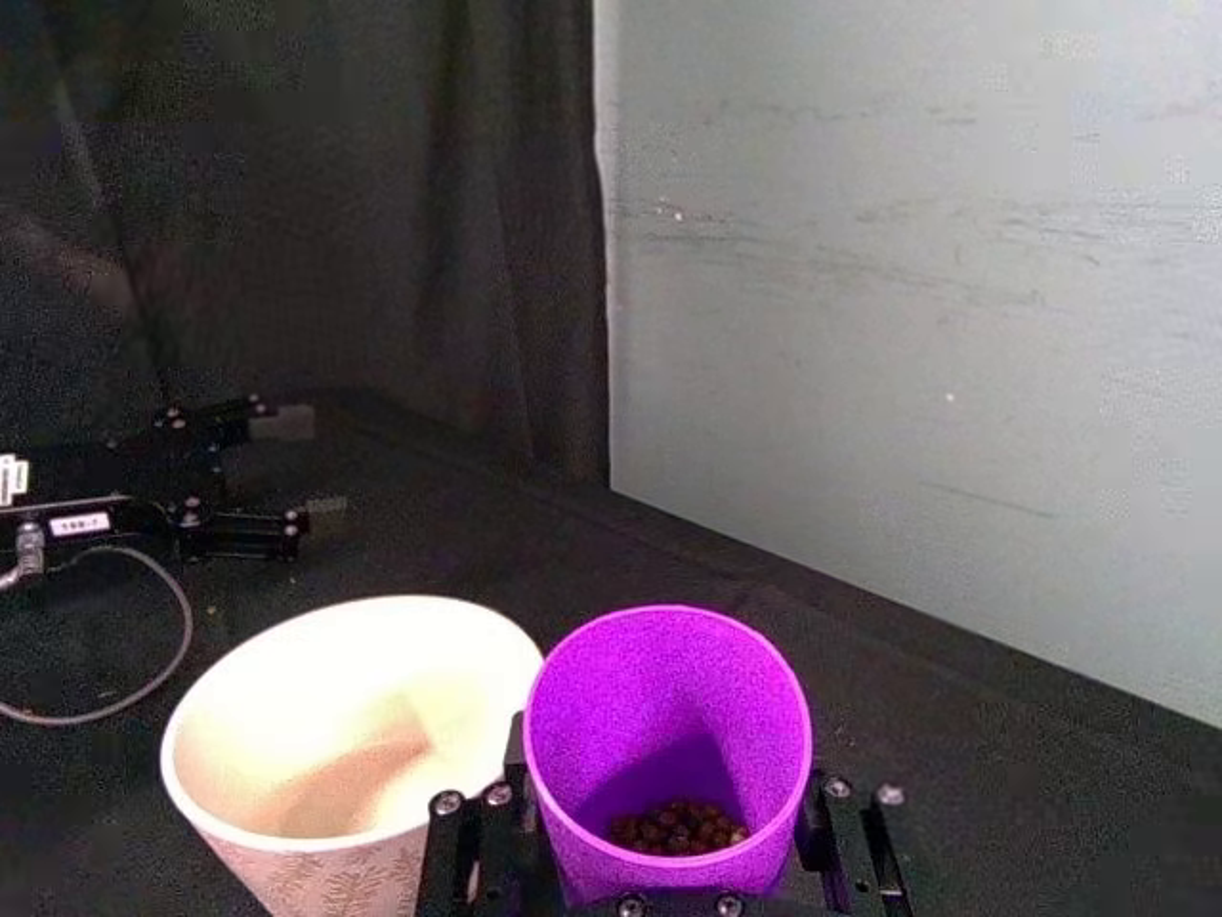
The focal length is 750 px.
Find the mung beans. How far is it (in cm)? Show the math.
Location: (671, 828)
Edge pixels: (610, 829), (745, 829)
Apparent span = 745 - 610 = 135 px
Actual span ≈ 3.0 cm
Depth = focal length · actual span / apparent span = 750 · 3.0 / 135 = 16.7 cm
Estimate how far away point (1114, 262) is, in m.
0.58
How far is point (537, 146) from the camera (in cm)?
84.1
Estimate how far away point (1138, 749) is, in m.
0.35
